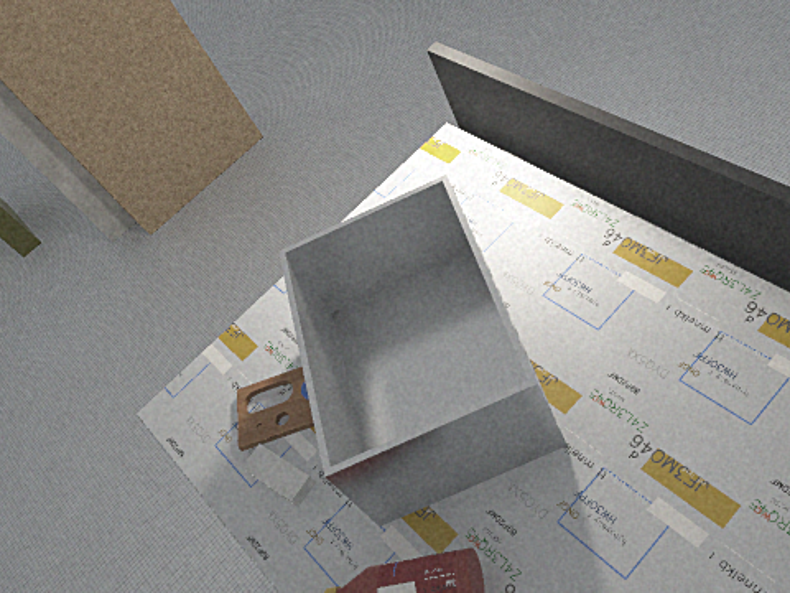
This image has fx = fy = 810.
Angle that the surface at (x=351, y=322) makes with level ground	0 degrees
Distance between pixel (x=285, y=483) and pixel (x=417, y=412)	18.0 cm
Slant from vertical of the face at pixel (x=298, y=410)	90 degrees
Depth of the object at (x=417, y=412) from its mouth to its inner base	13.9 cm
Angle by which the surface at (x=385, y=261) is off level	90 degrees
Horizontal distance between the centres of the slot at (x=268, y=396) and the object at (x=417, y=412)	23.0 cm
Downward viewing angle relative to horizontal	48 degrees
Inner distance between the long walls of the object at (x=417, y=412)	21.9 cm
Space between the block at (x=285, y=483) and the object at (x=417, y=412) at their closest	6.4 cm
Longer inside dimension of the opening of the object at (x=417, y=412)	31.7 cm
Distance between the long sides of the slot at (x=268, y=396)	3.4 cm
